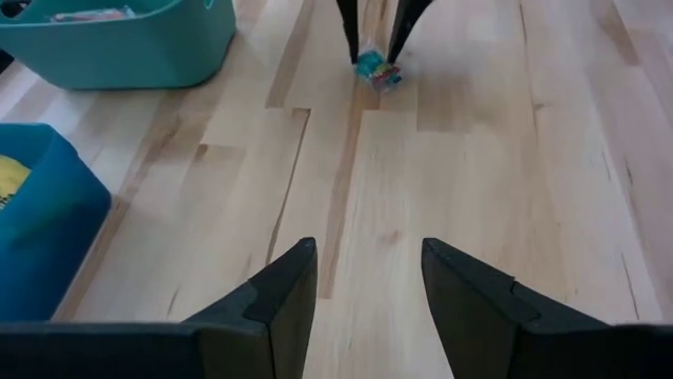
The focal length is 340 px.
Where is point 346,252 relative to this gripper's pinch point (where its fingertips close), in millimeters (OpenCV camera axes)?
(-6, 19, 108)

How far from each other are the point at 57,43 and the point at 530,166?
0.376m

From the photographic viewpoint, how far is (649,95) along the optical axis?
25.6cm

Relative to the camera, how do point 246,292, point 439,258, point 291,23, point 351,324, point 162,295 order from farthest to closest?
point 291,23 → point 162,295 → point 351,324 → point 439,258 → point 246,292

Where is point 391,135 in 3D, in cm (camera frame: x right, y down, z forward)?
(4.0, -4.4, 26.3)

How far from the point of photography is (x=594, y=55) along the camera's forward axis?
28.4 centimetres

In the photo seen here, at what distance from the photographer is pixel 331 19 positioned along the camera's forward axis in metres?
0.354

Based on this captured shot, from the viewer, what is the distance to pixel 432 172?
0.241 metres

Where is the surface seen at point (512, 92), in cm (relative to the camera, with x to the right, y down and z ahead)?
(14.0, -8.1, 27.3)

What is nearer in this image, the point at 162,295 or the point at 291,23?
the point at 162,295

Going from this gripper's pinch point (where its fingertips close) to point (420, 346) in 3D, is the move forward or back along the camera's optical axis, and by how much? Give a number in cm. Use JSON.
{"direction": "forward", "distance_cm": 7.4}

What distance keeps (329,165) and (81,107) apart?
25.7 centimetres

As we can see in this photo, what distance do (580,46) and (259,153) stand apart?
29.0 centimetres

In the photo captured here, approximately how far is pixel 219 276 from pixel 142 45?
0.642 ft

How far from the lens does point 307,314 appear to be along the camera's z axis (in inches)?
3.52

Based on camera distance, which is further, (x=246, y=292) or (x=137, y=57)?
(x=137, y=57)

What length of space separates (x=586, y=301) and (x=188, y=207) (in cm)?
25.9

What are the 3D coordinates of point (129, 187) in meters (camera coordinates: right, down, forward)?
(-0.164, -0.004, 0.265)

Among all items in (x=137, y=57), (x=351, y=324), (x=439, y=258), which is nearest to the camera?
(x=439, y=258)

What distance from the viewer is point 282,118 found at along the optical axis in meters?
0.286

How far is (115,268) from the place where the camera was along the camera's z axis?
229 mm

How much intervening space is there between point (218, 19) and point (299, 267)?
307 millimetres

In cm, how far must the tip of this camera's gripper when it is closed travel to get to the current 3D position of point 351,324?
10.1

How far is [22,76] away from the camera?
1.183 ft

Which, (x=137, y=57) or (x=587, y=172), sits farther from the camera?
(x=137, y=57)

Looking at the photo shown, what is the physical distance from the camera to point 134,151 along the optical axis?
0.285 meters

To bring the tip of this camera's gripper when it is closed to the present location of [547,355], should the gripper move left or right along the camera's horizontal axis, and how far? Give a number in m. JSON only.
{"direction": "right", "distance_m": 0.022}
